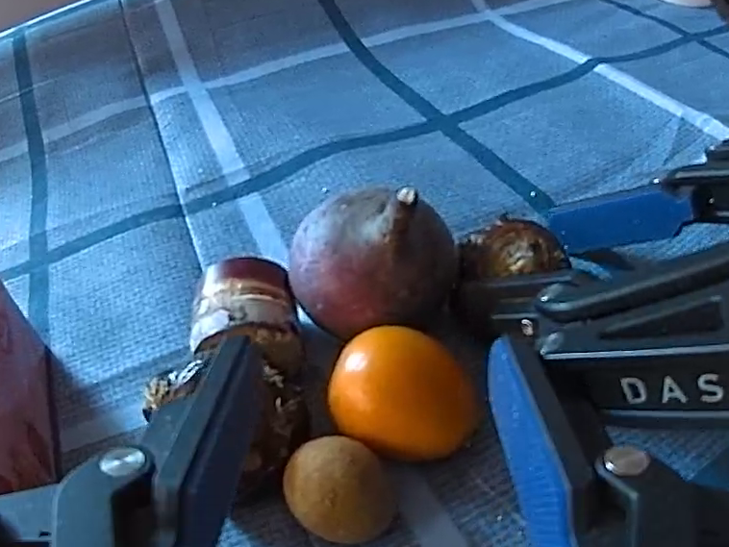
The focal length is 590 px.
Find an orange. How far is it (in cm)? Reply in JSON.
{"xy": [398, 389], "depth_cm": 13.9}
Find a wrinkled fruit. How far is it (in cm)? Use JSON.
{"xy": [339, 493], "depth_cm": 12.6}
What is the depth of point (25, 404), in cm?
15.6
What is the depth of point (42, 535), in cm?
6.3
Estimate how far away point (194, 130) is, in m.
0.299
